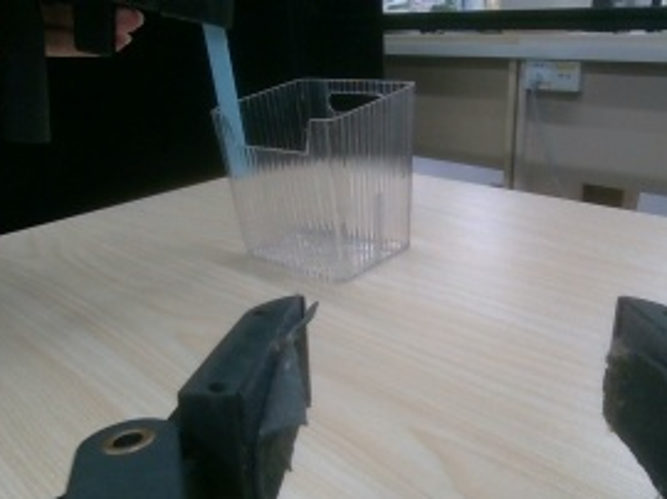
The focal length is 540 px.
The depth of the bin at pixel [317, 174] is 0.32 m.
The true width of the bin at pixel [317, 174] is 0.12 m.
